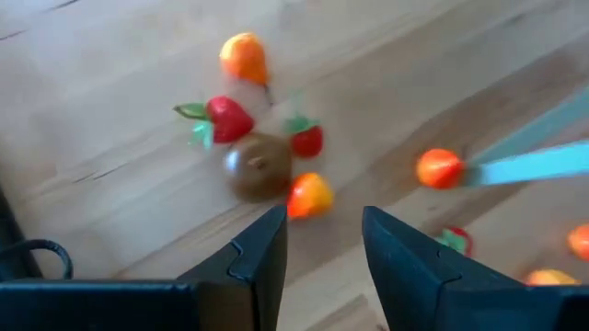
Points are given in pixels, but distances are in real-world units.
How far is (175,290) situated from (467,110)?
272 millimetres

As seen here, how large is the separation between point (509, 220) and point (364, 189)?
0.124 metres

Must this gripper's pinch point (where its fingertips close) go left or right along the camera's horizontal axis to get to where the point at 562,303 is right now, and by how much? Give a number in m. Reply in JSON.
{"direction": "right", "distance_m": 0.021}

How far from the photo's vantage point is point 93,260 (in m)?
0.196

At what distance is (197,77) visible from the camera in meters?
0.222

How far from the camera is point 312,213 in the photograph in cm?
19.8

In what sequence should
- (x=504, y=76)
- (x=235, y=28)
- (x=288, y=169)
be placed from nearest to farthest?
(x=288, y=169)
(x=235, y=28)
(x=504, y=76)

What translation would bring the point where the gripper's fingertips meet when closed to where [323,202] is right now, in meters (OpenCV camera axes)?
(0.008, 0.004, 0.087)

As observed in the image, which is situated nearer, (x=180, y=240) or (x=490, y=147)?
(x=180, y=240)

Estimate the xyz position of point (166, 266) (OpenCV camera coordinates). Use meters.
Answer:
(-0.089, 0.067, 0.202)

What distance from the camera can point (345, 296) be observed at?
216mm

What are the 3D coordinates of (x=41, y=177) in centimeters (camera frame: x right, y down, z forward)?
(-17.1, 0.7, 19.8)

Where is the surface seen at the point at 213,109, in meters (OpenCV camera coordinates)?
(-0.056, -0.039, 0.199)

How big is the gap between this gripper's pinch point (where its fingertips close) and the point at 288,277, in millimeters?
119

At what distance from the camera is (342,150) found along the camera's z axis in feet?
0.753

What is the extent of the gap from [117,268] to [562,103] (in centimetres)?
38.2

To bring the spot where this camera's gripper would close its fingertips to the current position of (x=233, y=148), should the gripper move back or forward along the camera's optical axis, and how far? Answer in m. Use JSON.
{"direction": "forward", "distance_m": 0.088}

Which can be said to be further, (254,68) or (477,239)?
(477,239)

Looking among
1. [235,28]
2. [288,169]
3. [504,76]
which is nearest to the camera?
[288,169]

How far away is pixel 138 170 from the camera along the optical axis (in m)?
0.208

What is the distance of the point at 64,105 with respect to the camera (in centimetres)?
20.6

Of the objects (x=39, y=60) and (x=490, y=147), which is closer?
(x=39, y=60)

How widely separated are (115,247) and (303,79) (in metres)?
0.180

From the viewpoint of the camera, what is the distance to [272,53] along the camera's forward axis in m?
0.232

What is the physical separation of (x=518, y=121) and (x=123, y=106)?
0.317 m

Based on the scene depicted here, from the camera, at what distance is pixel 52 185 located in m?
0.199

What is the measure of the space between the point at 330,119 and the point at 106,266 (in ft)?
0.616
